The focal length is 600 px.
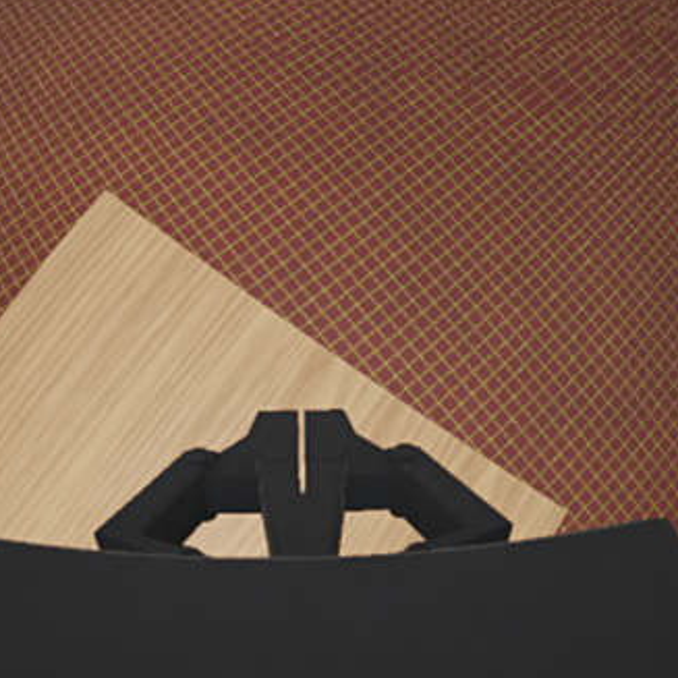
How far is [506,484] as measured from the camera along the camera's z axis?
362 mm

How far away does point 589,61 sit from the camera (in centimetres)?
43.3

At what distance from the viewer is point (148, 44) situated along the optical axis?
1.312 ft

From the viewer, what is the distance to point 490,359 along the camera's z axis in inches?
14.81

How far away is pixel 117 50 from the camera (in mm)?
397

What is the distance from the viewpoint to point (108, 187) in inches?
14.79

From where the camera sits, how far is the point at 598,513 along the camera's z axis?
36.3 cm

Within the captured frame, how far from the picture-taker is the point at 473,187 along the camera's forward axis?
0.399m

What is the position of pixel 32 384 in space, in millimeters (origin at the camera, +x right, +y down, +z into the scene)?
(-193, 34, 346)

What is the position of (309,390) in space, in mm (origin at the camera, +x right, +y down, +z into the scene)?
(-17, 31, 362)

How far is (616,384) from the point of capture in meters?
0.380
